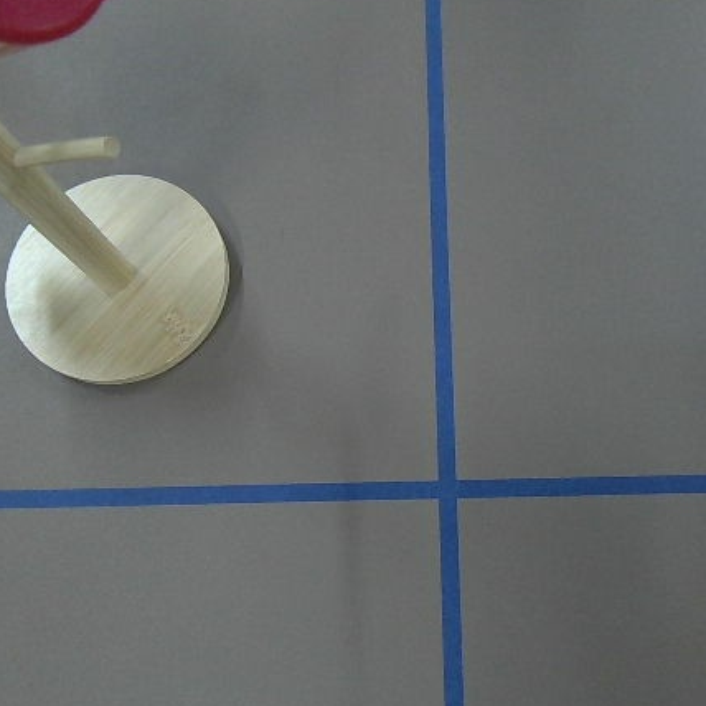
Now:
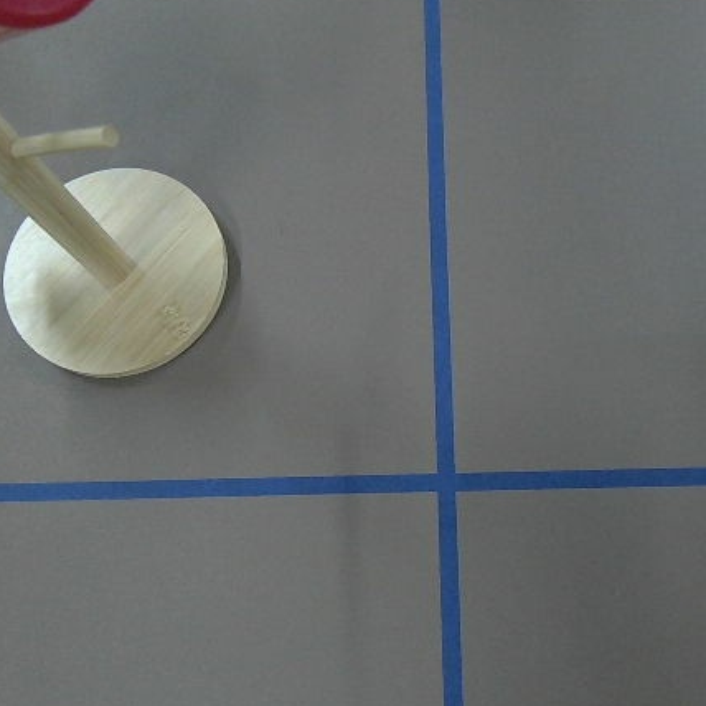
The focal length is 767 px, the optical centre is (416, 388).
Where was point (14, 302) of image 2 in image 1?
[15, 309]
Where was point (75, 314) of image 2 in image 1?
[76, 321]
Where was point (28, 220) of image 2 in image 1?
[30, 227]
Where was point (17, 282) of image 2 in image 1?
[19, 290]
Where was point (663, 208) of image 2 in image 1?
[665, 215]
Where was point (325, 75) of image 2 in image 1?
[327, 82]
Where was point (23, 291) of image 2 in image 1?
[25, 298]
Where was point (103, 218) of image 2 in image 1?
[104, 225]
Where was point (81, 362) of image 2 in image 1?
[83, 368]
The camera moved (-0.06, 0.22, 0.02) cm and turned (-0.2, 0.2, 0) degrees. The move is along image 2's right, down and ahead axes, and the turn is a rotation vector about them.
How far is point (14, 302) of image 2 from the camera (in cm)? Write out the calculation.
In image 1: (15, 309)
Lens distortion: small
With the camera's turn undone = (15, 309) rotated by (0.2, -0.2, 0) degrees = (11, 306)
Shift in y = 306 - 302 = 4 px, too small to triangulate
Depth ≈ 43.5 cm
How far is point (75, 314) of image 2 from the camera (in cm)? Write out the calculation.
In image 1: (76, 321)
Lens distortion: small
With the camera's turn undone = (76, 321) rotated by (0.2, -0.2, 0) degrees = (73, 318)
Shift in y = 318 - 314 = 4 px, too small to triangulate
Depth ≈ 43.2 cm
